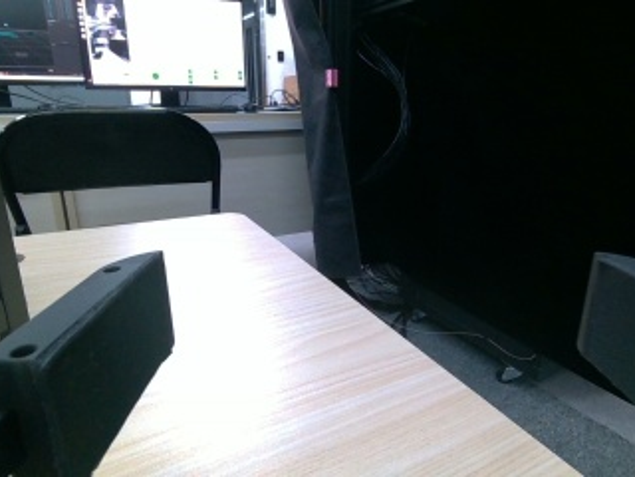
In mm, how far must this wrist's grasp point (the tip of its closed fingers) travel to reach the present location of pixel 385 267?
1415

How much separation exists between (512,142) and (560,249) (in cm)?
27.0

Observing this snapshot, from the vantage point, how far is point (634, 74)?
75.8cm

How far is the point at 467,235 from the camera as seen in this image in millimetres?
1161

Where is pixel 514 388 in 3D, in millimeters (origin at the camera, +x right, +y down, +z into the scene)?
(550, 417, 1174)

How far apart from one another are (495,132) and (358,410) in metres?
0.92

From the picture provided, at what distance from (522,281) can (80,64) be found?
1.55 metres

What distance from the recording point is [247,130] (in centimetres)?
151.1

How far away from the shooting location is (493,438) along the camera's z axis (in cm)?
26.3

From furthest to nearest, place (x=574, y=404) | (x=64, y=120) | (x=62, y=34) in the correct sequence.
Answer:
(x=62, y=34), (x=574, y=404), (x=64, y=120)

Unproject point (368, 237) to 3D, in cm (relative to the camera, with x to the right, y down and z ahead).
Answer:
(17.4, -0.3, 146.4)

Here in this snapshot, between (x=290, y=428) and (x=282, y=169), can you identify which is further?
(x=282, y=169)

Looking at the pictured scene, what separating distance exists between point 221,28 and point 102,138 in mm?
903

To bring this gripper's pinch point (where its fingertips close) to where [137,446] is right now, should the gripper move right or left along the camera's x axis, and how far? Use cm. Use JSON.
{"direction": "left", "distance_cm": 11.8}

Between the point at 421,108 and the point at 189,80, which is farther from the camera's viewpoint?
the point at 189,80

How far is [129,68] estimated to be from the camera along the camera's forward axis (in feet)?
4.95

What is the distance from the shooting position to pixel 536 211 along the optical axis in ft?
3.18

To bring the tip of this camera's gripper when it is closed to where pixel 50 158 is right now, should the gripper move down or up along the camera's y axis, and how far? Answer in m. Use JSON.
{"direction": "up", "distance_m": 0.163}

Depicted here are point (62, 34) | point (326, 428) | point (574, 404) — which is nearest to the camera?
point (326, 428)

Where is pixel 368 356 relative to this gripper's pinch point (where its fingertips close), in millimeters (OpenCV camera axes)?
(29, 88, 239)

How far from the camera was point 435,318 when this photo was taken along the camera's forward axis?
1.45 meters

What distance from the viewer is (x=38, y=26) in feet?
4.68

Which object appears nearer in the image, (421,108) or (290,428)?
(290,428)

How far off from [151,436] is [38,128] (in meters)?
0.75

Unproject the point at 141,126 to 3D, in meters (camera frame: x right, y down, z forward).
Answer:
(-0.360, -0.231, 0.897)

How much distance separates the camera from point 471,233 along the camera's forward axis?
1147 millimetres

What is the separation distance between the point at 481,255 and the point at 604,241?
31.8cm
